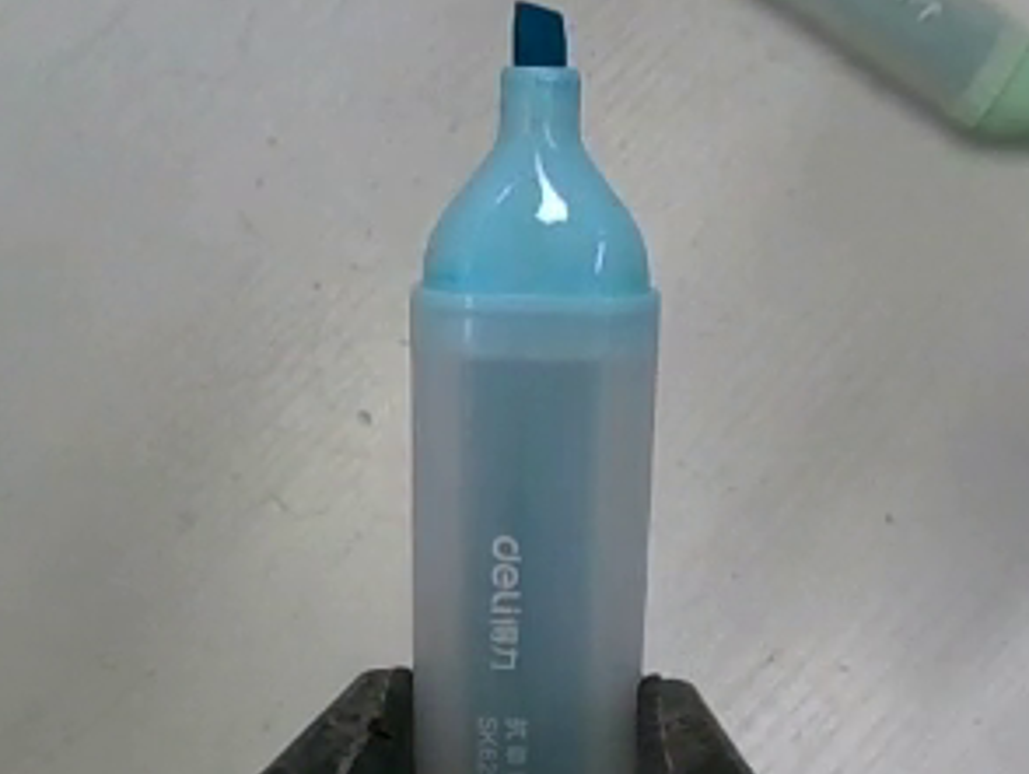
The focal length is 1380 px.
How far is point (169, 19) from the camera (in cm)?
27.5
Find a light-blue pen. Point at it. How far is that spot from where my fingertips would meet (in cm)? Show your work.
Where the fingertips would meet: pixel (529, 711), depth ~ 14.9 cm
Light-blue pen: pixel (530, 306), depth ~ 12.3 cm
Forward = object depth - fingertip depth = 12.3 - 14.9 = -2.6 cm
Right of the fingertips ~ 0.1 cm
Down from the fingertips ~ -3.9 cm
Distance = sqrt(forward**2 + right**2 + down**2) = sqrt((-2.6)**2 + 0.1**2 + (-3.9)**2) = 4.7 cm
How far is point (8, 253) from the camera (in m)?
0.27
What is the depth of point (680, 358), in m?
0.28
